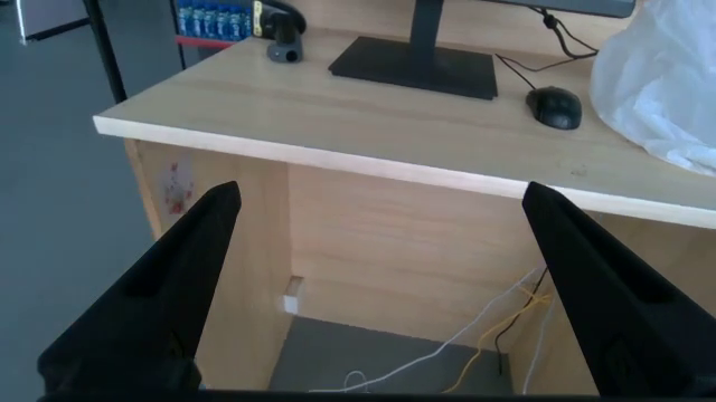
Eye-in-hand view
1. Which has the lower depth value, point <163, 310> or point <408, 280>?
point <163, 310>
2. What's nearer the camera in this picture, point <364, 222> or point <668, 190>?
point <668, 190>
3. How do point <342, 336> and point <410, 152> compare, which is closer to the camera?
point <410, 152>
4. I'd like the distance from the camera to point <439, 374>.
approx. 1117 mm
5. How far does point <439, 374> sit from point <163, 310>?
approx. 1187 mm
